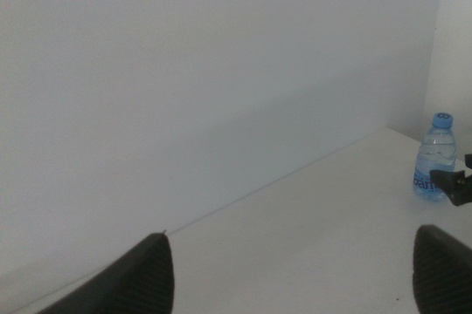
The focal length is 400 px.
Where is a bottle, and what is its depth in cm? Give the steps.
Position in the image: (435, 157)
Edges: (426, 198), (447, 113)
Span in the image = sqrt((447 - 426)^2 + (198 - 113)^2) = 88 px
Real span: about 16.1 cm
Distance from the camera = focal length * real span / span in the image = 400 * 16.1 / 88 = 73.2 cm
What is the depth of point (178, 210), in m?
0.69
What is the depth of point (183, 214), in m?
0.71
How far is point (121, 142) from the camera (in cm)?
56.7
